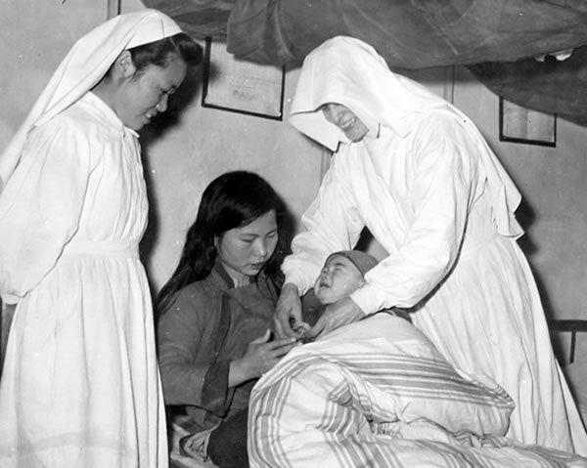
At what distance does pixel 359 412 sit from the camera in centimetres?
190

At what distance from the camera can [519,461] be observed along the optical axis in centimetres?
183

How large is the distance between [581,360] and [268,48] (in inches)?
69.7

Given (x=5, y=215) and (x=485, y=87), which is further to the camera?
(x=485, y=87)

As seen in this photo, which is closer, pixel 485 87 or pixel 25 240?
pixel 25 240

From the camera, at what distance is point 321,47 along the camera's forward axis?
2334 mm

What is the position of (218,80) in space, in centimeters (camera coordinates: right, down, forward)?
(-25, -52, 289)

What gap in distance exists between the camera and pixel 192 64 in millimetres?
2420

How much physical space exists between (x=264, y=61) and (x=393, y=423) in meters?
1.43

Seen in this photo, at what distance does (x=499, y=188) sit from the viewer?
2.35 m

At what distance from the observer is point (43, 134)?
2.02 m

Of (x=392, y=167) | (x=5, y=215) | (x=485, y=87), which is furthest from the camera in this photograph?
(x=485, y=87)

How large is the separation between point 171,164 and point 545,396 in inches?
54.1

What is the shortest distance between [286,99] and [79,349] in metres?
1.35

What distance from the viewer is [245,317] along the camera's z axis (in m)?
2.57

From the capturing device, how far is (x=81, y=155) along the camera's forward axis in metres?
2.03

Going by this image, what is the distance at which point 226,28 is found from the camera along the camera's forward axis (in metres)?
2.65

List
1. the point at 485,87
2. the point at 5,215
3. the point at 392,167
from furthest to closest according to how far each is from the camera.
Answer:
the point at 485,87 > the point at 392,167 > the point at 5,215

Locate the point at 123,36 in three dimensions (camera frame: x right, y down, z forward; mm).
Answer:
(-420, -489, 2113)

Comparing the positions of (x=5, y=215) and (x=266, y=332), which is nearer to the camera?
(x=5, y=215)

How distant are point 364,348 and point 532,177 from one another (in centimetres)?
204

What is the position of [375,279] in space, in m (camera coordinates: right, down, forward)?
(0.20, 0.11, 2.04)

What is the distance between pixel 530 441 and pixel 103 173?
1288 millimetres
